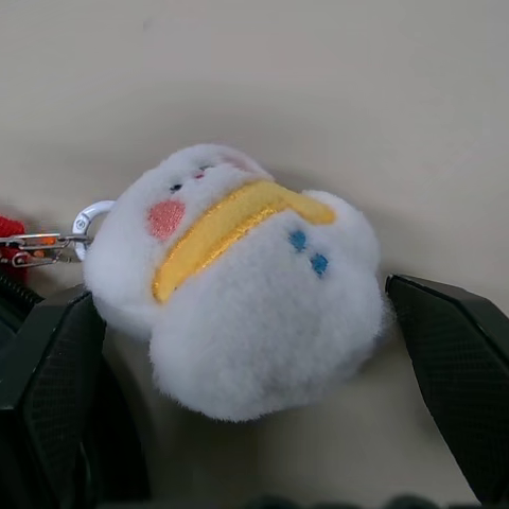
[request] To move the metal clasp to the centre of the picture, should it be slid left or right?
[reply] right
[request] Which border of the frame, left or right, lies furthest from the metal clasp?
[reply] right
